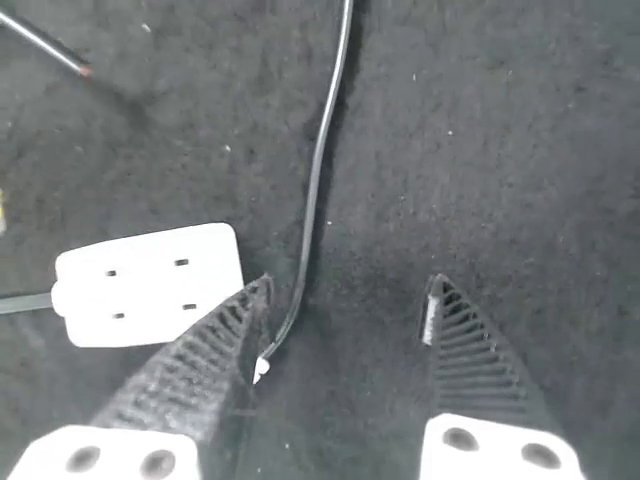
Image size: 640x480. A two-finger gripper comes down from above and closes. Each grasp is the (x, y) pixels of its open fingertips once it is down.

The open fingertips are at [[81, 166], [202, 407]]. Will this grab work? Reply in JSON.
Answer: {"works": true}

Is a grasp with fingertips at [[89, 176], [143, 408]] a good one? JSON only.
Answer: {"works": true}

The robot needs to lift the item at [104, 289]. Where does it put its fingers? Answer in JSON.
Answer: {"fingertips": [[138, 199], [165, 371]]}

